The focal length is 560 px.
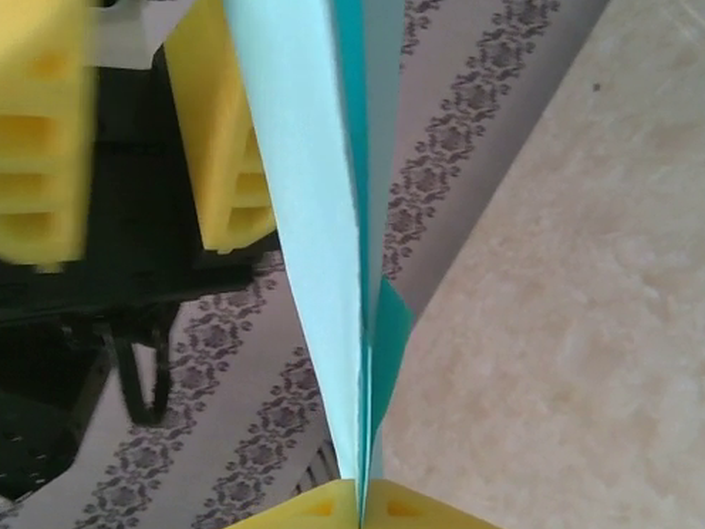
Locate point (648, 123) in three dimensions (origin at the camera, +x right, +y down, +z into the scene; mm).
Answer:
(272, -129, 512)

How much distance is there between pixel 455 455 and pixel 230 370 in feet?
0.998

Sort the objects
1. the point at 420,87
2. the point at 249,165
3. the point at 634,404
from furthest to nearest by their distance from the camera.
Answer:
the point at 420,87, the point at 634,404, the point at 249,165

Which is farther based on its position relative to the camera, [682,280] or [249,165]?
[682,280]

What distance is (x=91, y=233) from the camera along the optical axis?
13.9 cm

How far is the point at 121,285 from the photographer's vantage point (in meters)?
0.140

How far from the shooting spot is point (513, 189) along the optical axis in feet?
2.133

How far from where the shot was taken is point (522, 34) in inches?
27.37

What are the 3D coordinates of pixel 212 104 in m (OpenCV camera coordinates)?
(-0.028, -0.032, 0.115)

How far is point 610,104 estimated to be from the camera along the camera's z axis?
1.889ft

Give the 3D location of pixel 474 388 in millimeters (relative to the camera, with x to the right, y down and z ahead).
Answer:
(117, 120, 531)

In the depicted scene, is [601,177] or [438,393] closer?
[601,177]

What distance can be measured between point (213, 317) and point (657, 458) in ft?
1.581

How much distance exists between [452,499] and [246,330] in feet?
1.045

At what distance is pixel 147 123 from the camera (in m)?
0.150

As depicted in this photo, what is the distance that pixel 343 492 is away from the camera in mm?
82

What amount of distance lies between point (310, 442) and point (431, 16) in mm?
548

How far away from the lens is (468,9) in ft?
2.204

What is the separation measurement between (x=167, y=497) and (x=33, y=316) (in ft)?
2.125

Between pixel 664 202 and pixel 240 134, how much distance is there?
0.440 m

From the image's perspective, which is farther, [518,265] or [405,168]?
[405,168]

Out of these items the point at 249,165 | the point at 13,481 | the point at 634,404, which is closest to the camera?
the point at 249,165

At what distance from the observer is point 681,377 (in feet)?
1.178
